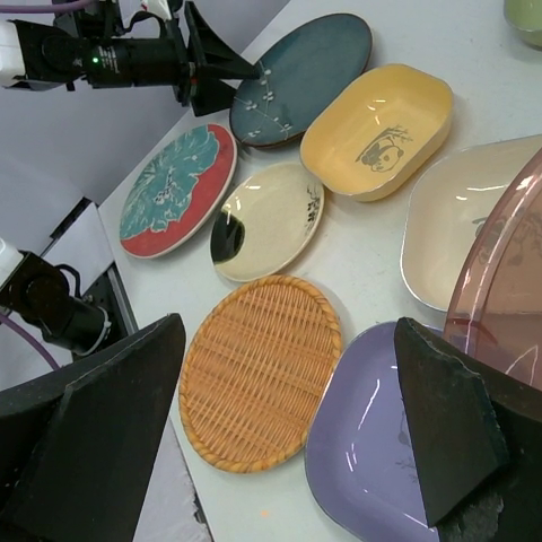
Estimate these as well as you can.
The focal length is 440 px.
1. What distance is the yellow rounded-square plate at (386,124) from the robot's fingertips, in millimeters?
372 mm.
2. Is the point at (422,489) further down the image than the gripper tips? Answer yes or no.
Yes.
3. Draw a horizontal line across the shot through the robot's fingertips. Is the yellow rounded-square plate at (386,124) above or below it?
Above.
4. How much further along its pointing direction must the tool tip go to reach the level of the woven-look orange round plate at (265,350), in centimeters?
12.5 cm.
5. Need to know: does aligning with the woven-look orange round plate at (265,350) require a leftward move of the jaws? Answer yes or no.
Yes.
